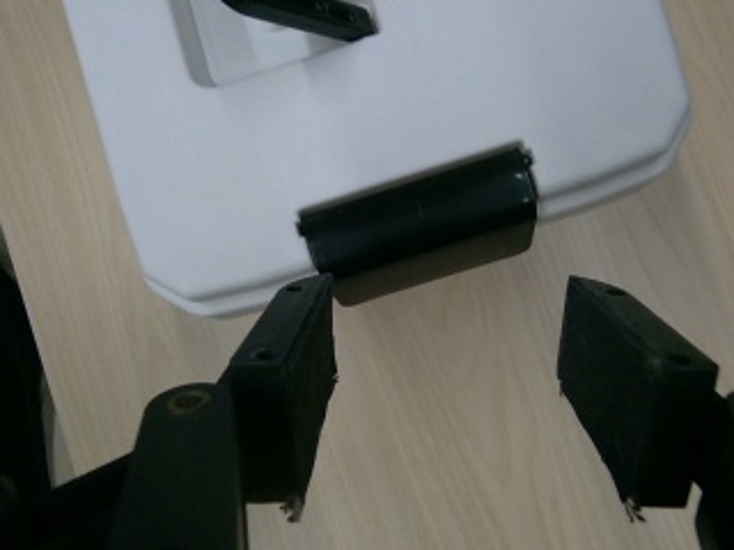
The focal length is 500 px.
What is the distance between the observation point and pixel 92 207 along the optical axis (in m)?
0.311

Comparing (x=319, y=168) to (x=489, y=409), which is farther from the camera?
(x=489, y=409)

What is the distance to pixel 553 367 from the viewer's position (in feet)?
0.912

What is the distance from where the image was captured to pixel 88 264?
31.0 cm

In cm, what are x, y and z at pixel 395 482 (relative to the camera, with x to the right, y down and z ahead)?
(1.7, 11.9, 28.5)

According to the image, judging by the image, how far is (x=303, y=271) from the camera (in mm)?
150

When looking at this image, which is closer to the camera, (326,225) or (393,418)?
(326,225)

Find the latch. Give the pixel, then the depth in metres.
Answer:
(420, 225), 0.145 metres

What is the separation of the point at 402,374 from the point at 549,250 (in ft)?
0.363

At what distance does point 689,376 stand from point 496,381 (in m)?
0.222

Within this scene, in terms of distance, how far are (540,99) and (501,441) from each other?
7.93 inches

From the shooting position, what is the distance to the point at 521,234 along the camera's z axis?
15.3 centimetres

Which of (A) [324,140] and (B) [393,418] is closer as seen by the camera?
(A) [324,140]

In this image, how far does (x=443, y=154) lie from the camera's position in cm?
14.6

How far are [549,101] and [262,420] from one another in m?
0.122

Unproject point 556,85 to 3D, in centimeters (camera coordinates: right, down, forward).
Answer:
(5.6, -5.6, 14.4)

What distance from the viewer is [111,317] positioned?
307 mm

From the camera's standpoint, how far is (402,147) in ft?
0.483
